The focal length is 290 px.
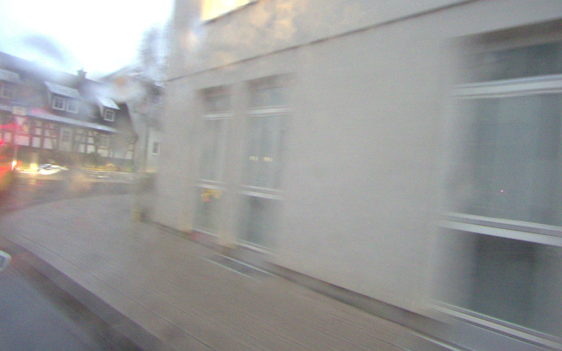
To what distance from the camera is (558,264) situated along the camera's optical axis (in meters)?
2.59

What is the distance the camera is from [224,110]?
17.5 feet

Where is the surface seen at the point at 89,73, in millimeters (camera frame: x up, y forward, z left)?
(2193, 6007, 4004)

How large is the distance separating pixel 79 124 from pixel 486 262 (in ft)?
102

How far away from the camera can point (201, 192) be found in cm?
567

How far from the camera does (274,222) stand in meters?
4.09

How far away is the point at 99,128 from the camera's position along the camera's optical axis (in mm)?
27214

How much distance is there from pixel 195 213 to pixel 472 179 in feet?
15.0

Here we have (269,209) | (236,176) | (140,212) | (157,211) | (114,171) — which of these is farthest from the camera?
(114,171)

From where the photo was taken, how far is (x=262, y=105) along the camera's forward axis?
4.88 metres

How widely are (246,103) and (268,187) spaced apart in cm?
142

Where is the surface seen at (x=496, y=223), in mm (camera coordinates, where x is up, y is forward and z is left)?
(-370, 2733, -2026)

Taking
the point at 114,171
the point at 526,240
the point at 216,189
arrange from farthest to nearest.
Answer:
the point at 114,171 > the point at 216,189 > the point at 526,240

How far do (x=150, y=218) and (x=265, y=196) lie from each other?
3283 millimetres

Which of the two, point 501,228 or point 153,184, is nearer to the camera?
point 501,228

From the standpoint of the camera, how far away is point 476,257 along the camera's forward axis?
3016 mm

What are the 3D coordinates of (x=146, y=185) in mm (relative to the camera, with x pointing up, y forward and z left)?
(-40, 7490, 3512)

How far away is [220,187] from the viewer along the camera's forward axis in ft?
16.7

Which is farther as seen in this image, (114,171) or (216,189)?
(114,171)

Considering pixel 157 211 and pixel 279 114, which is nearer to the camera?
pixel 279 114

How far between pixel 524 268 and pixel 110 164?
117 feet

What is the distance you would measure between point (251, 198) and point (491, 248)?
3.32m

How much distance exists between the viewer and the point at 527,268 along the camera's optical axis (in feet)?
9.06
